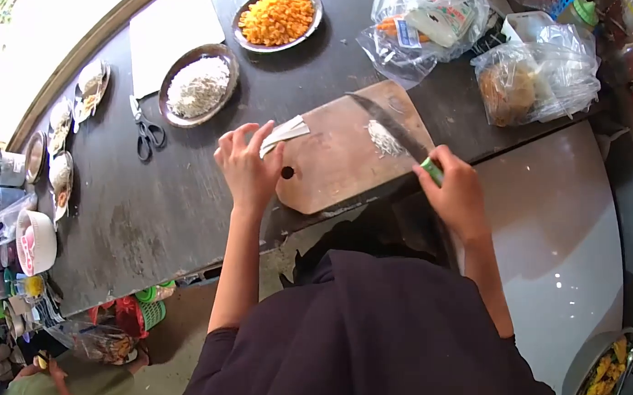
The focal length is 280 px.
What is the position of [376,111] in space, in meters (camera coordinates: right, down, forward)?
(0.084, -0.122, 0.377)

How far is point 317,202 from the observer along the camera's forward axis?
443 mm

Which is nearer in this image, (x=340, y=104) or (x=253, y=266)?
(x=253, y=266)

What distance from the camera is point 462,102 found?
1.427ft

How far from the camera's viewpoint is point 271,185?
406 millimetres

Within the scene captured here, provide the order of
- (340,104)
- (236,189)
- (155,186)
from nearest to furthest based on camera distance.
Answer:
1. (236,189)
2. (340,104)
3. (155,186)

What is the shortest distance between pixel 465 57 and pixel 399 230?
95.8cm

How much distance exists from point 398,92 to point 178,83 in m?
0.425

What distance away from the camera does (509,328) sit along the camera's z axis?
1.014 feet

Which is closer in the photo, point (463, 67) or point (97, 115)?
point (463, 67)

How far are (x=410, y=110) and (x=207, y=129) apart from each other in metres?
0.368

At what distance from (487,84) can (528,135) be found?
14.5cm

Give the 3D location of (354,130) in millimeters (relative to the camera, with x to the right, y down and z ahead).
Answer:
(61, -109, 443)

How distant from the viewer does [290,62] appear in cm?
48.6

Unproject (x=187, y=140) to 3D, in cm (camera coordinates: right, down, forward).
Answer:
(-25.3, -11.6, 50.2)

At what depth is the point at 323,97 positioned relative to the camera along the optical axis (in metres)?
0.472

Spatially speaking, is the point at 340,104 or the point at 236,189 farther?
the point at 340,104

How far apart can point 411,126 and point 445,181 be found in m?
0.132

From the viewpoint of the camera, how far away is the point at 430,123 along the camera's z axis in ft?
1.444

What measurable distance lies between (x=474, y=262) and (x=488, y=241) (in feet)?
0.122

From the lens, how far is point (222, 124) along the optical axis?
49.2cm

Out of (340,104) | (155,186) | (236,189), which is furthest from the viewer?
(155,186)

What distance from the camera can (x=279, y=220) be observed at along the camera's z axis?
469mm
